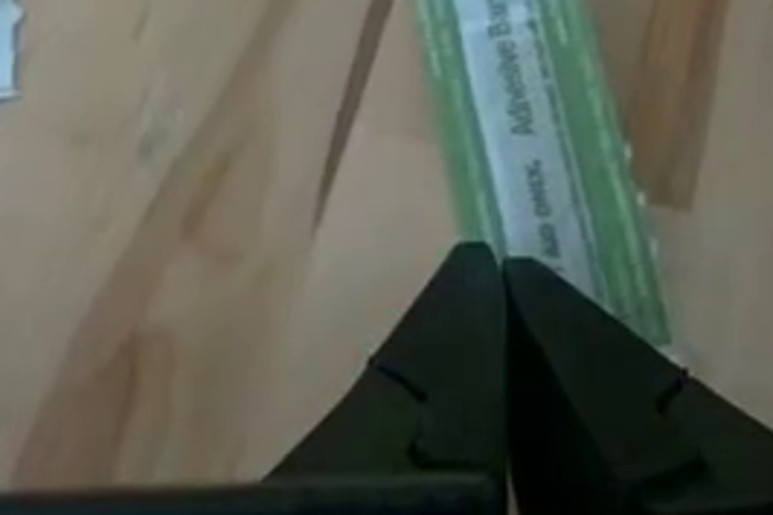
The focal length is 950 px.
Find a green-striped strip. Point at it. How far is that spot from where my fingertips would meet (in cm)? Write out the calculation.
Where the fingertips would meet: pixel (510, 295), depth ≈ 11.0 cm
Green-striped strip: pixel (530, 82), depth ≈ 11.9 cm
Forward = object depth - fingertip depth = 11.9 - 11.0 = 0.9 cm
Right of the fingertips ≈ 0.3 cm
Down from the fingertips ≈ -2.5 cm
Distance = √(forward² + right² + down²) = √(0.9² + 0.3² + (-2.5)²) = 2.7 cm
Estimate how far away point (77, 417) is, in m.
0.104
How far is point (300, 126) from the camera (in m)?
0.118
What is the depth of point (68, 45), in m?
0.121
